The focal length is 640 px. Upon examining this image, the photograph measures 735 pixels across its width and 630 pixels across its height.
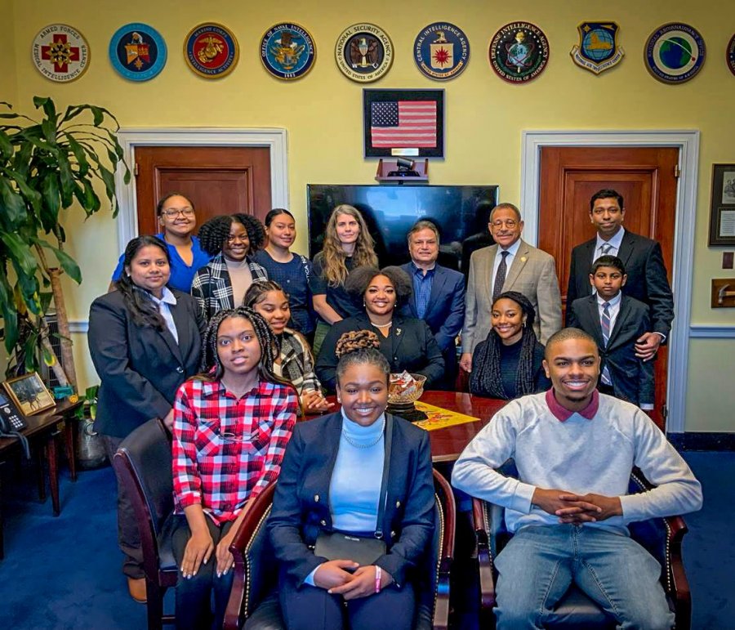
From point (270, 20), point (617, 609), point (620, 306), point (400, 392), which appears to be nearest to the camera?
point (617, 609)

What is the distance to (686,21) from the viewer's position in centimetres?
412

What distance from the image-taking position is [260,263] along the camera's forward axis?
3486 mm

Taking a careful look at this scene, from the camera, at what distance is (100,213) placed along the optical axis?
4.26 metres

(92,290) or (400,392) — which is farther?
(92,290)

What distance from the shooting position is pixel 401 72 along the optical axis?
13.7 feet

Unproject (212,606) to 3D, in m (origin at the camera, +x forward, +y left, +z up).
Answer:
(2.48, 0.59, -1.12)

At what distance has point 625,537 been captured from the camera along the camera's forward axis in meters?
1.86

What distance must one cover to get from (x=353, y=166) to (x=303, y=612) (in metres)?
3.14

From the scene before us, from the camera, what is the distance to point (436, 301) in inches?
136

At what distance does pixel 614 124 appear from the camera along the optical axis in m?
4.21

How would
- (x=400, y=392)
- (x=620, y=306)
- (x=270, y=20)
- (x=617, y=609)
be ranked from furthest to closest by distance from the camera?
(x=270, y=20) > (x=620, y=306) > (x=400, y=392) > (x=617, y=609)

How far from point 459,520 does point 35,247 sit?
306 cm

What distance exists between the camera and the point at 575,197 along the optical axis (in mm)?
4305

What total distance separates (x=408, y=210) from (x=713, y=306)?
2.15 meters

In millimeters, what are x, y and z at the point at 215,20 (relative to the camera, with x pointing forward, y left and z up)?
(4113, 971, 1875)

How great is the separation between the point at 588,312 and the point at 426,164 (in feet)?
5.23

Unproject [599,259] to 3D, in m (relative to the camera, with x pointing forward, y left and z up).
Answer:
(3.15, -1.14, 0.27)

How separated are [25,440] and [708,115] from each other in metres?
4.45

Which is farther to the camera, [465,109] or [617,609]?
[465,109]

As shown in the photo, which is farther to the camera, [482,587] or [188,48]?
[188,48]

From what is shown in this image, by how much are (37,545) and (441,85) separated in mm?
3487

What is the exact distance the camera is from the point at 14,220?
3111mm
